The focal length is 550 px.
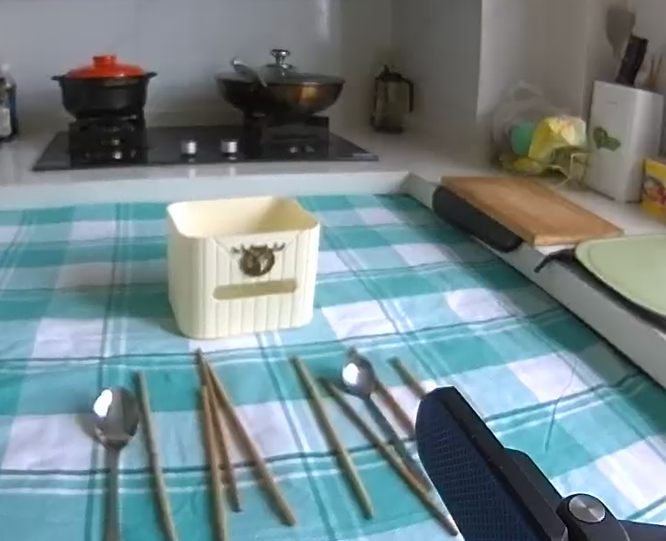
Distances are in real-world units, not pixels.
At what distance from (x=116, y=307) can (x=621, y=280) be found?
0.668 m

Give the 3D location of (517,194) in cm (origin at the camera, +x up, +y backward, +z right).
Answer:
(13.5, -99.4, 35.7)

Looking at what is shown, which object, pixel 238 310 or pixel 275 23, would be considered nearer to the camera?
pixel 238 310

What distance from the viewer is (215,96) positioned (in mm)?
1510

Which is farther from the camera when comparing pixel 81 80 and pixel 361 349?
pixel 81 80

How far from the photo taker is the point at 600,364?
62.5cm

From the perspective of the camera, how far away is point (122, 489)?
38.8cm

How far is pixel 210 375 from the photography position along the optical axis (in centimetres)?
54.5

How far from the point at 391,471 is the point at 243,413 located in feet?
0.488

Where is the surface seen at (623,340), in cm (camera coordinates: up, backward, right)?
(-9.1, -62.7, 37.8)

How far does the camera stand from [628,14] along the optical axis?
1.109 meters

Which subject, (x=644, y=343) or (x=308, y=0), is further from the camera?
(x=308, y=0)

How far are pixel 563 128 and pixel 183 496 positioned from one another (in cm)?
104.7

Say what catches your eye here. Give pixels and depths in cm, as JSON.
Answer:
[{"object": "empty cream utensil box", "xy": [243, 269], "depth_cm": 58.8}, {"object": "stove", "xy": [203, 150], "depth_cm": 118.6}]

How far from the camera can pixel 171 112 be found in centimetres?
148.1

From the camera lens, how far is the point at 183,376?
53.8cm

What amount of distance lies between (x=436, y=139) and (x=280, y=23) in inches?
22.16

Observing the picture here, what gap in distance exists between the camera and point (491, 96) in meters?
1.260
